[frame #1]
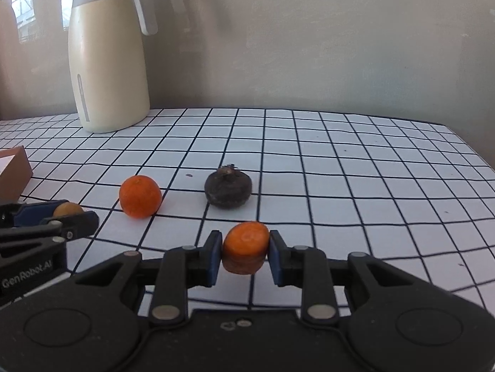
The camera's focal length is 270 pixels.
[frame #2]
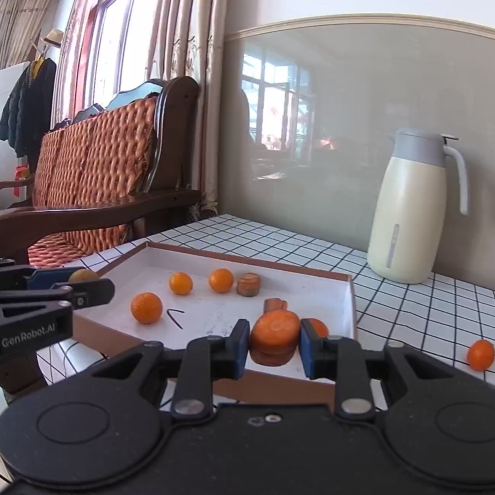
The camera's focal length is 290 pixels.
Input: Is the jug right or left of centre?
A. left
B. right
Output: B. right
